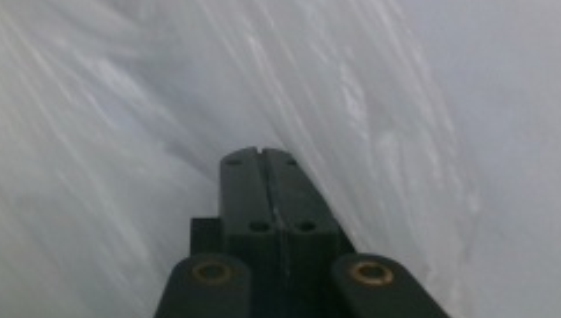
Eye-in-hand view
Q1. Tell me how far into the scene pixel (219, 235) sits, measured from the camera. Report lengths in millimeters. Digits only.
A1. 86

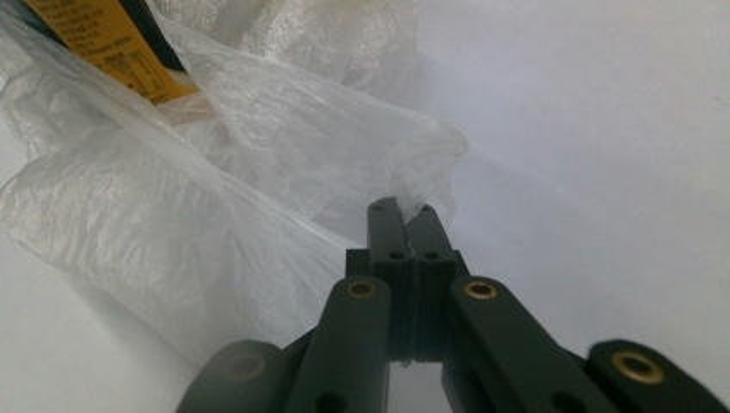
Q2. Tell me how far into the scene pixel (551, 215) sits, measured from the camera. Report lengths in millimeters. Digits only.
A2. 164

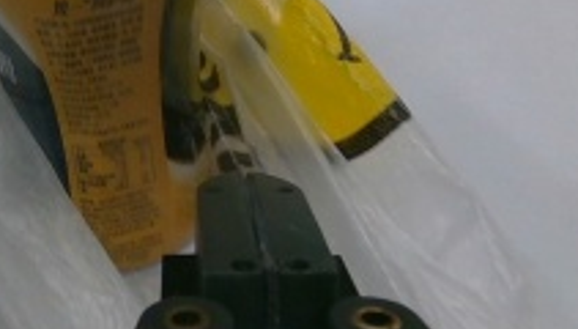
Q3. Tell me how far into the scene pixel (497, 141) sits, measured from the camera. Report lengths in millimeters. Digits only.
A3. 241

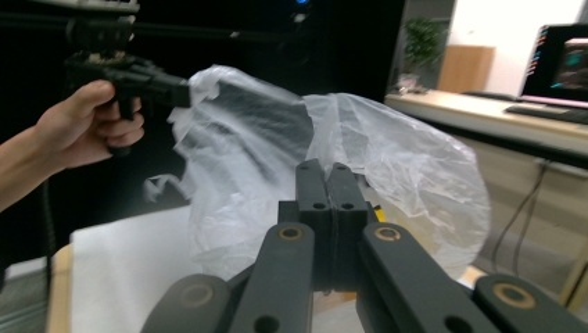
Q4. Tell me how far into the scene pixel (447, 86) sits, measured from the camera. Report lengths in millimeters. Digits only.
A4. 4279

